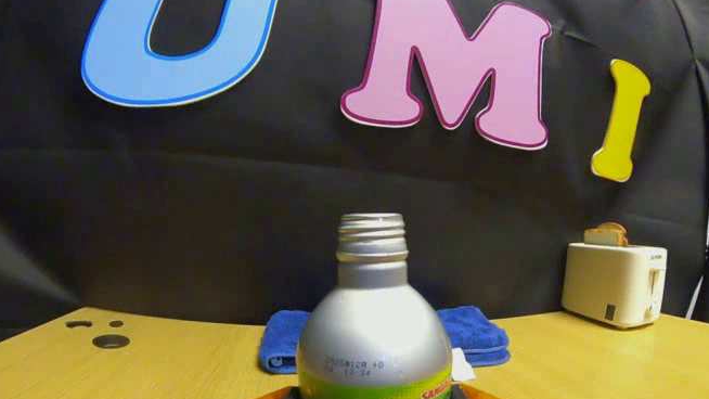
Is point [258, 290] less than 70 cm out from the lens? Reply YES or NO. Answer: YES.
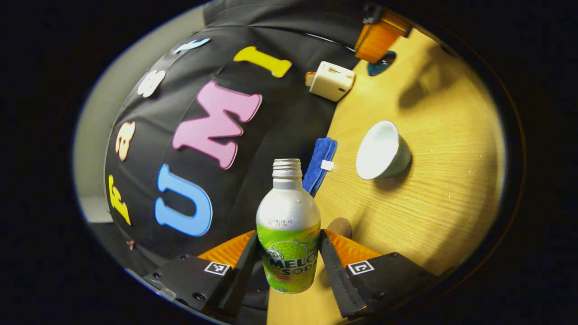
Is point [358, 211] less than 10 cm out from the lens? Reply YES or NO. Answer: NO.
